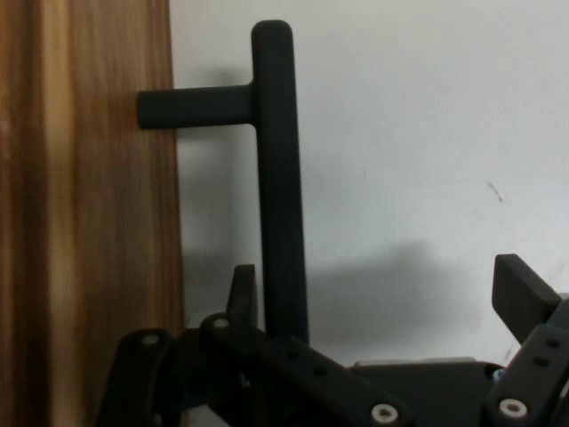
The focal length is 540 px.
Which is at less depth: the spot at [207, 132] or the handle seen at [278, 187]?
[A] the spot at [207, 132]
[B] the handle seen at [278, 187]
B
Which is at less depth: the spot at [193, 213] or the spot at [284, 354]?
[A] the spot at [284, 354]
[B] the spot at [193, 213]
A
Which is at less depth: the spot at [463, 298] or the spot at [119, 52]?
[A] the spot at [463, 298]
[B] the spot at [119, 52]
B
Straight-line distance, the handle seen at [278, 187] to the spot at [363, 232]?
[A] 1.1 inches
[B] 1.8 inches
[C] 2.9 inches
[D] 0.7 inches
C
